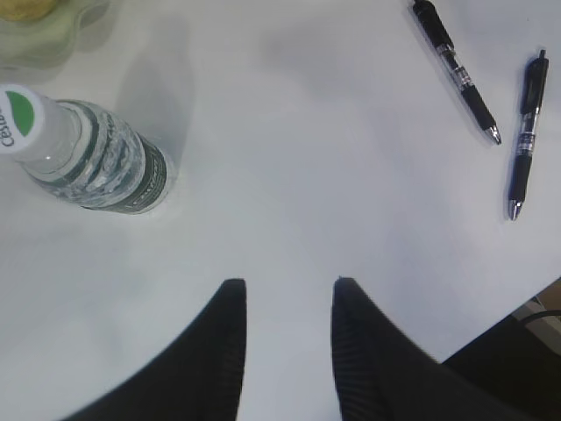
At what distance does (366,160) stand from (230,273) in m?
0.149

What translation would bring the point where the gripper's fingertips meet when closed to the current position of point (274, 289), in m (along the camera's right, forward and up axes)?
(-0.008, 0.237, -0.047)

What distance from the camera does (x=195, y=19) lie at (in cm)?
37.9

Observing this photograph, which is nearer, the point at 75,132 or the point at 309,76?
the point at 75,132

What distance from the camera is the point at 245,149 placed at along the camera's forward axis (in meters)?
0.368

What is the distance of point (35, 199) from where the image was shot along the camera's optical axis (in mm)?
364

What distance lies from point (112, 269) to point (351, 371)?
30.8cm

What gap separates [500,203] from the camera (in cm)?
36.5

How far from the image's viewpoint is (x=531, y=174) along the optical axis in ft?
1.206

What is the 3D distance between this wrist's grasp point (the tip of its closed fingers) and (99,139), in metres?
0.166

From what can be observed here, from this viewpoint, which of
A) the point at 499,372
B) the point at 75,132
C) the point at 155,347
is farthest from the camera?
the point at 499,372

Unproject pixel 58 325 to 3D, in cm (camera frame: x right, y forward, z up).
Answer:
(-18.1, 35.4, -10.6)

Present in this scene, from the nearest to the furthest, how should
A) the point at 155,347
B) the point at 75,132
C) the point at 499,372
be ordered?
the point at 75,132 → the point at 155,347 → the point at 499,372

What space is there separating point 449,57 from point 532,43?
7.7 cm

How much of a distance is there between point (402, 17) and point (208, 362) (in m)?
0.374

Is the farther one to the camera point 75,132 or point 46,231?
point 46,231

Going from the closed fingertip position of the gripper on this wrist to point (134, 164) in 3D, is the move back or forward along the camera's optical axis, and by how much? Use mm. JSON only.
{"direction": "forward", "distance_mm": 150}

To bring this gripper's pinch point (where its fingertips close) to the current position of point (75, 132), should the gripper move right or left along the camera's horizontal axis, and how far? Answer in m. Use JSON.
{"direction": "left", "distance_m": 0.106}

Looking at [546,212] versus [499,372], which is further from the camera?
[499,372]

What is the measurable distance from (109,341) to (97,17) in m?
0.275

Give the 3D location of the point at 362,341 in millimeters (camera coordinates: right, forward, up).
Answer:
(16, 85, -29)

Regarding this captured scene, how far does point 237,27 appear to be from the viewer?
1.241 ft

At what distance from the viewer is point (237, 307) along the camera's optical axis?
0.102 meters

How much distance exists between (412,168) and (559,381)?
1.449 ft

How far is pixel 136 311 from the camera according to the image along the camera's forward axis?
356 mm

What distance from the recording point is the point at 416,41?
1.240 ft

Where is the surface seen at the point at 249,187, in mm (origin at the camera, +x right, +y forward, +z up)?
(-27, 365, 7)
